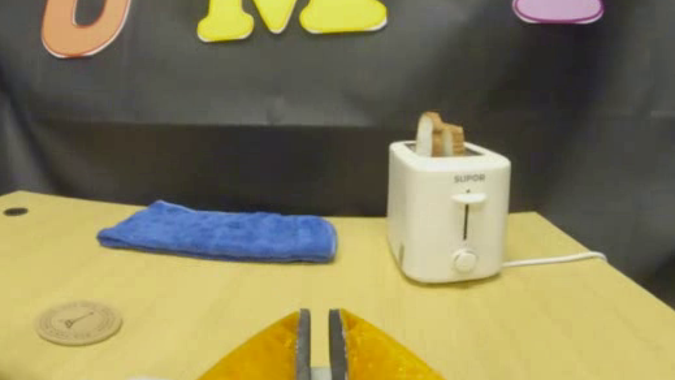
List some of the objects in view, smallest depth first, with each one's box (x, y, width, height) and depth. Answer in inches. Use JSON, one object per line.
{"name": "round wooden coaster", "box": [36, 301, 86, 45], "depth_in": 12.3}
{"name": "white toaster", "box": [388, 141, 123, 143], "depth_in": 16.9}
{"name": "blue towel", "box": [98, 202, 239, 61], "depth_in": 23.2}

